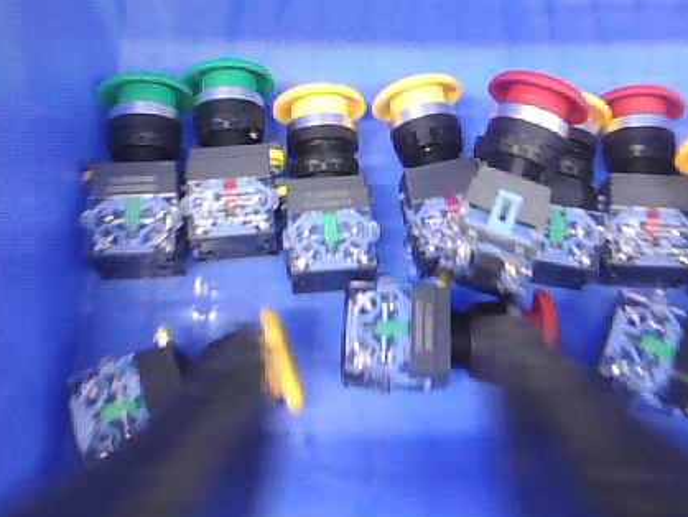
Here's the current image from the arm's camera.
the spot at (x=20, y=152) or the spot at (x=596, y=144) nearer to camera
The spot at (x=20, y=152) is closer.

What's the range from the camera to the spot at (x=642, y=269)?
About 30.5 cm from the camera.

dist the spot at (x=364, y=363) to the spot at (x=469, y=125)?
It comes to 12.2 cm.

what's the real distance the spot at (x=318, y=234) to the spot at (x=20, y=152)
10.5 cm

